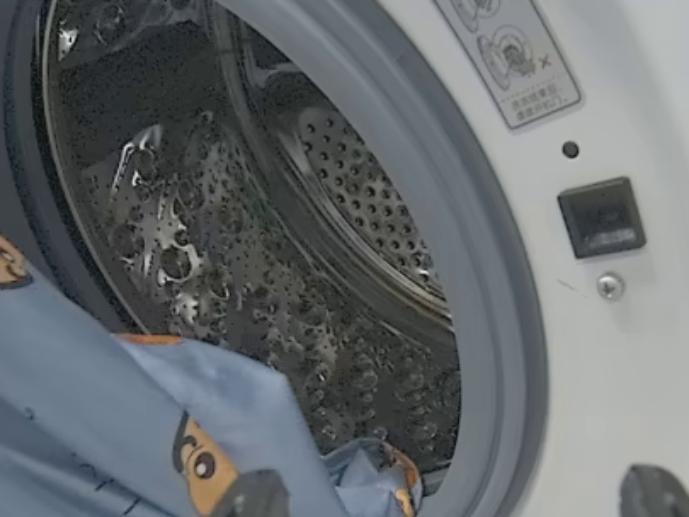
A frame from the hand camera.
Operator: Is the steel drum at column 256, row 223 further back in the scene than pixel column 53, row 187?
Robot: yes
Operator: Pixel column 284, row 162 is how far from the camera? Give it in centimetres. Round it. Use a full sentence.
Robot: The camera sees pixel column 284, row 162 at a depth of 75 centimetres.
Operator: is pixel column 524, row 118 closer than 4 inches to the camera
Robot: no
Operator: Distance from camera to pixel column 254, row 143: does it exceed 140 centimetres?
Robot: no
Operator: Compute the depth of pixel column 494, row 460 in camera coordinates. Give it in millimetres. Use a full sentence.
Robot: Relative to the camera, pixel column 494, row 460 sits at a depth of 318 millimetres.
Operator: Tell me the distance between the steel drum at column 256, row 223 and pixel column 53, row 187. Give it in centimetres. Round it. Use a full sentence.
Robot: As the crow flies, the steel drum at column 256, row 223 to pixel column 53, row 187 is 23 centimetres.
